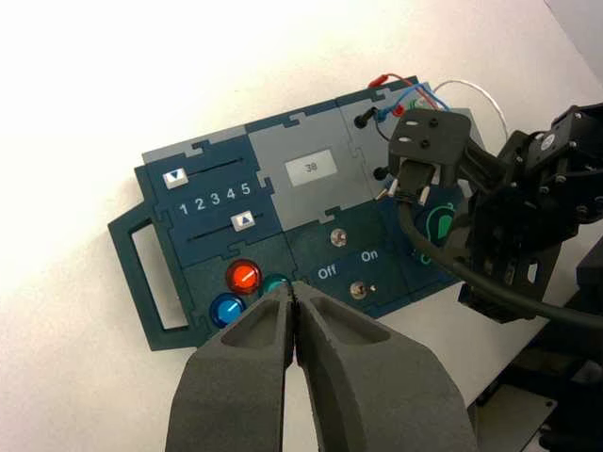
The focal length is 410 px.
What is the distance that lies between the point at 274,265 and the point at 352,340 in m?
0.29

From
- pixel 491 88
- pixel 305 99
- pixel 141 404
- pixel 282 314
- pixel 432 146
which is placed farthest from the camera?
pixel 491 88

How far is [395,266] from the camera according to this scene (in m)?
0.41

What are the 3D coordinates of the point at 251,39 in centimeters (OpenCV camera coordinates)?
(-6.2, -22.8, 49.2)

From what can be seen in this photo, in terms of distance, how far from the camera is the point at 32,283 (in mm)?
388

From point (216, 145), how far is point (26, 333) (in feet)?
0.88

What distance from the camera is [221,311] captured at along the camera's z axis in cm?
34.9

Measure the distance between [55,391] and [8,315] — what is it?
0.290 feet

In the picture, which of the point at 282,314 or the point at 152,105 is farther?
the point at 152,105

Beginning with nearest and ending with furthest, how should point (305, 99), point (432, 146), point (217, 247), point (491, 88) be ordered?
point (432, 146) < point (217, 247) < point (305, 99) < point (491, 88)

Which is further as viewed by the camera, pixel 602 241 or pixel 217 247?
pixel 602 241

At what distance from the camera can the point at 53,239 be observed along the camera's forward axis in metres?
0.40

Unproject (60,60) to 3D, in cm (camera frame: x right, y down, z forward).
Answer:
(-26.4, -18.2, 42.3)

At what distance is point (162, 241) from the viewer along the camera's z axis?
351 millimetres

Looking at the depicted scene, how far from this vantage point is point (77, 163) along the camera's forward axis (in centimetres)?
41.6

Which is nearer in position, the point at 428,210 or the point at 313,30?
the point at 428,210

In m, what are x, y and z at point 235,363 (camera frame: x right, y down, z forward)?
(-0.013, 0.027, 0.080)

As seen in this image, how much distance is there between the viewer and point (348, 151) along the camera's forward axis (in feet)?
1.36

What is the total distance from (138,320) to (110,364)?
0.168ft

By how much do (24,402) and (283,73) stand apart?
1.493ft

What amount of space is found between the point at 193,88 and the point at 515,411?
27.10 inches

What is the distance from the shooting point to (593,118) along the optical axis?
0.872ft

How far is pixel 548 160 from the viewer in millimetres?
265
